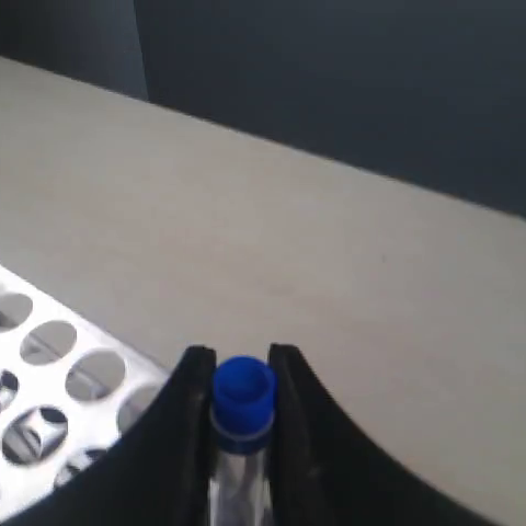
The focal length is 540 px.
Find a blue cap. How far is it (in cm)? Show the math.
Pixel: (242, 382)
Edges: (244, 356), (244, 435)
Size in pixels = 435 − 356 = 79 px
Real size ≈ 1.4 cm
Depth = focal length × real size / size in pixels = 540 × 1.4 / 79 = 9.6 cm
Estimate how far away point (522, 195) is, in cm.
68.3
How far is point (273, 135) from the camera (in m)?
0.93
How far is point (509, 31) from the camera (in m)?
0.61
